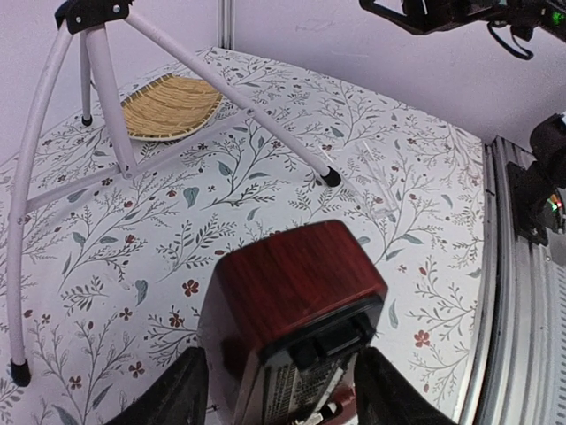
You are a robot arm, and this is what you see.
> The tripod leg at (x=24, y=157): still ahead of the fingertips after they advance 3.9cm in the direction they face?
yes
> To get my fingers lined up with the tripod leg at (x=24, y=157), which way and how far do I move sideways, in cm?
left 18.1
